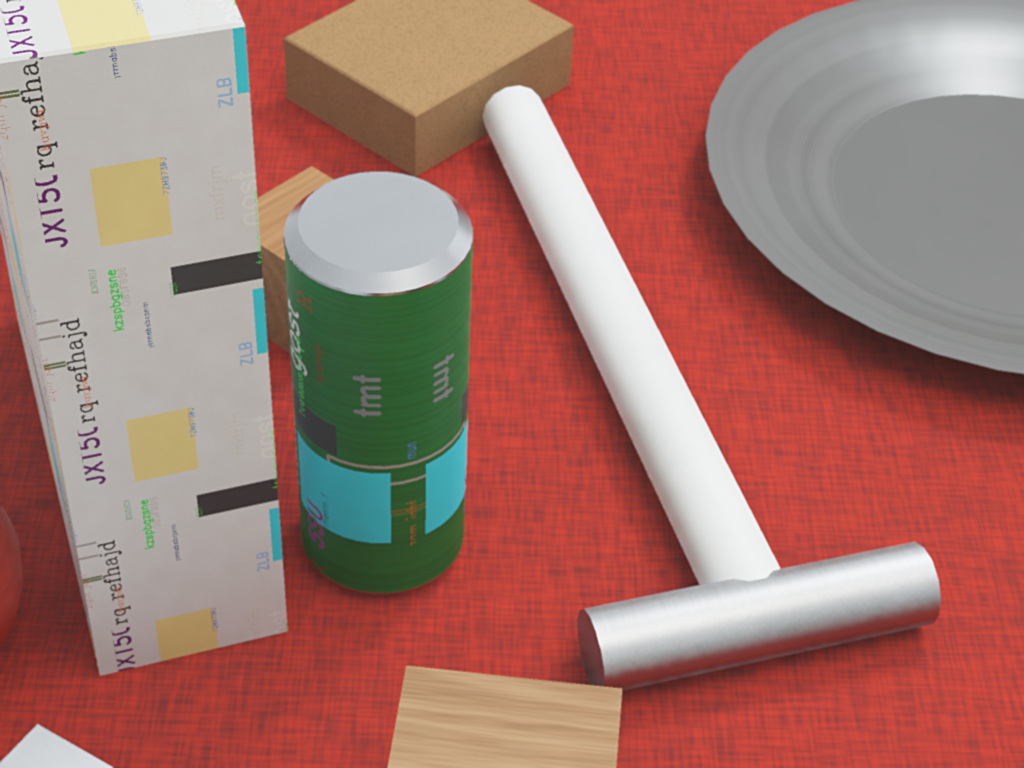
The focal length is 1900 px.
How far is the surface at (42, 347) from me, looking through this camera? A rough figure will do. Answer in a sentence.

The depth is 48cm.

How far is the box at (423, 70) from me, looking through this camera? A rough figure will do. Answer in a sentence.

The depth is 77cm.

How far is the hammer at (686, 468) from me, looking through this camera? A rough figure will do. Answer in a sentence.

The depth is 62cm.

How far is the can at (380, 377) from me, looking through this camera? A rough figure will do. Answer in a sentence.

The depth is 54cm.

How far is the surface at (291, 502) from me, looking through this camera? A rough figure will do. Answer in a sentence.

The depth is 63cm.

How far is the surface at (174, 449) from me, looking through this camera? A rough figure will do. Answer in a sentence.

The depth is 52cm.

Does the surface at (781, 58) lie beyond 200cm of the camera?

no

